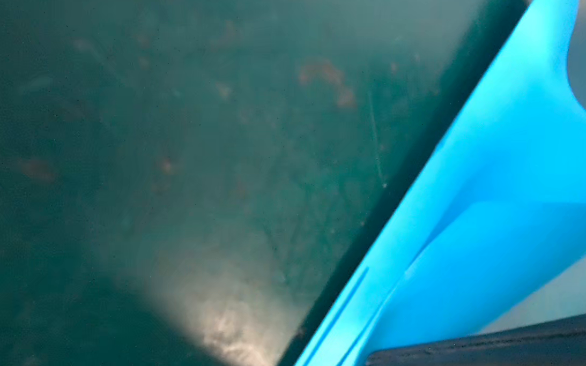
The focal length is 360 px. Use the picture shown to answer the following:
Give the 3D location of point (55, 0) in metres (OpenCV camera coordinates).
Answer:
(-0.032, -0.023, 0.055)

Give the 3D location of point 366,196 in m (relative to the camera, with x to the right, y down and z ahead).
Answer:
(0.018, 0.004, 0.088)

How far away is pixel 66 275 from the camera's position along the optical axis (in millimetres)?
58

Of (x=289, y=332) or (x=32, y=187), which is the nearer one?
(x=32, y=187)

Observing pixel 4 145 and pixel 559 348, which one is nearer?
pixel 4 145

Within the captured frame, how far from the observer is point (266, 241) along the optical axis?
0.248 ft

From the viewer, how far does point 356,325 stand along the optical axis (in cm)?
8.9

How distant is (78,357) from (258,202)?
1.57 inches

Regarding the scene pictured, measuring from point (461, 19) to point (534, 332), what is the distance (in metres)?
0.08

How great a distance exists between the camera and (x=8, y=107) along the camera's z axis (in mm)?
53

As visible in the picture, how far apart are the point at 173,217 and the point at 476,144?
84 mm

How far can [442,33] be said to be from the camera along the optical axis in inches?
3.71

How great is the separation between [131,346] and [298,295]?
0.116ft

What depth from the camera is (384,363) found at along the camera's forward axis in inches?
3.48

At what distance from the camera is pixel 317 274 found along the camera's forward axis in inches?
3.27

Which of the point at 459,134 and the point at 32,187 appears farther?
the point at 459,134

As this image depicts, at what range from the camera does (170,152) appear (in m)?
0.06
